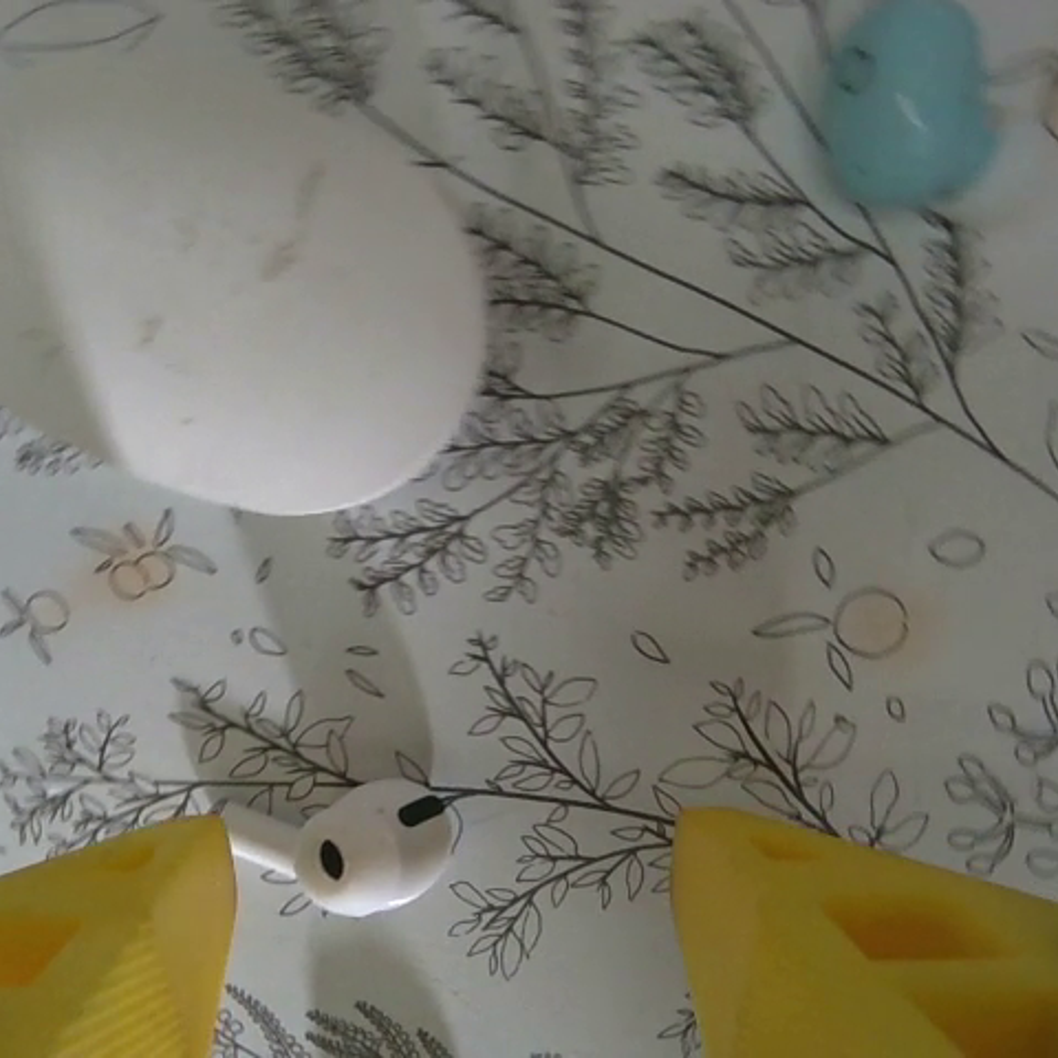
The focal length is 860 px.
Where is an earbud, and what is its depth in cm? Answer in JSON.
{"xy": [366, 847], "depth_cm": 10.2}
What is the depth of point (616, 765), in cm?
11.3
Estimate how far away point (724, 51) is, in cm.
10.2
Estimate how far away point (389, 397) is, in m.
0.08
